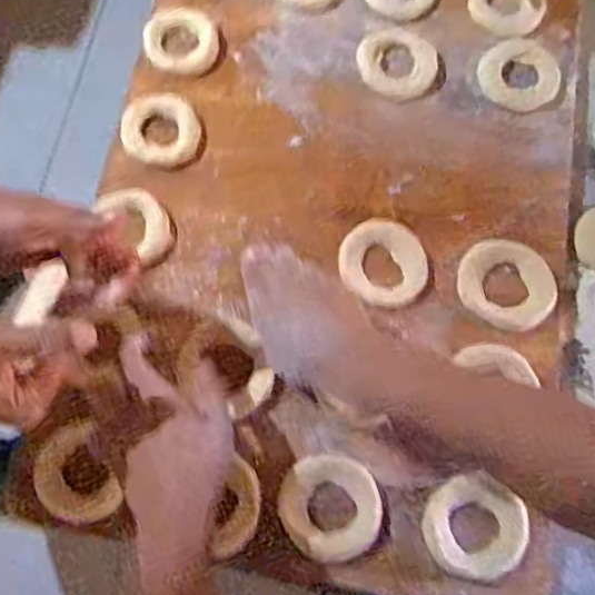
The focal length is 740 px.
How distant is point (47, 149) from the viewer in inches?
77.55

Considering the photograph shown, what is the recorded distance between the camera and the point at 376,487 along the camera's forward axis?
59.3 centimetres

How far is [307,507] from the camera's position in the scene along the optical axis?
1.934 feet

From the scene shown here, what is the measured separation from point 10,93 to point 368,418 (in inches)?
64.64

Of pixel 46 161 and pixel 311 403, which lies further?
pixel 46 161

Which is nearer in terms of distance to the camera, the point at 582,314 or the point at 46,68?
the point at 582,314

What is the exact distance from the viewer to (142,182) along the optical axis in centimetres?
67.6

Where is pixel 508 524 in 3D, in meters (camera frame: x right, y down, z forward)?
(0.164, 0.175, 0.579)

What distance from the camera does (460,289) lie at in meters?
0.644

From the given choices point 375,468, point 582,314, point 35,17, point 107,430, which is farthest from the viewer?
point 35,17

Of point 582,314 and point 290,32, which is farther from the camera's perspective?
point 290,32

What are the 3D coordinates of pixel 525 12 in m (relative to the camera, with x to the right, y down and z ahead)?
(0.225, -0.281, 0.725)

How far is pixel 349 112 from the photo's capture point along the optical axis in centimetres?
70.1

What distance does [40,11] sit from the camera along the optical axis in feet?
6.156

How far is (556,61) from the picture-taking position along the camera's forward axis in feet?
2.372

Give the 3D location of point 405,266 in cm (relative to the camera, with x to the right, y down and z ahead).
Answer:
(9.5, -2.7, 65.3)

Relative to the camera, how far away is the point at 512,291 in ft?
2.113

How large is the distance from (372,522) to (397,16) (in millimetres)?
477

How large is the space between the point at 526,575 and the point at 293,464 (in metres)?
0.196

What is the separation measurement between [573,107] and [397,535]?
1.434 feet

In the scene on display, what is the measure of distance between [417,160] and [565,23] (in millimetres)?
224

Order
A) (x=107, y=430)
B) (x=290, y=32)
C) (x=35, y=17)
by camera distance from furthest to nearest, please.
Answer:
(x=35, y=17) → (x=290, y=32) → (x=107, y=430)

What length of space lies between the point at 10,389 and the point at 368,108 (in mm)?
416
